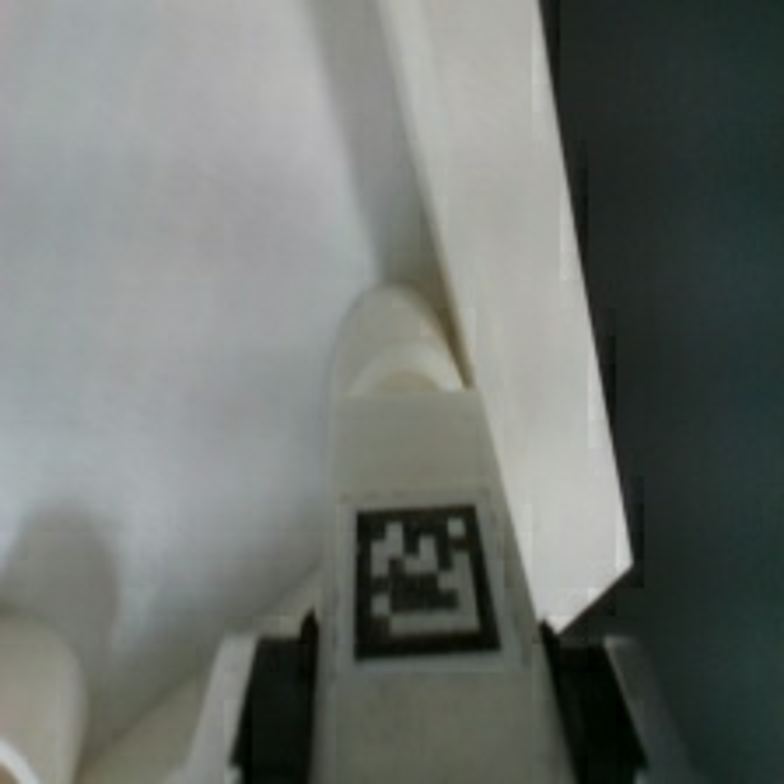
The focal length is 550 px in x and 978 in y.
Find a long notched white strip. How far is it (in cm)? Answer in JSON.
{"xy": [470, 78], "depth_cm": 11.0}
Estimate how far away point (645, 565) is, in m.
0.182
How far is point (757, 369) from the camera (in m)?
0.170
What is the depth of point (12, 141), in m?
0.127
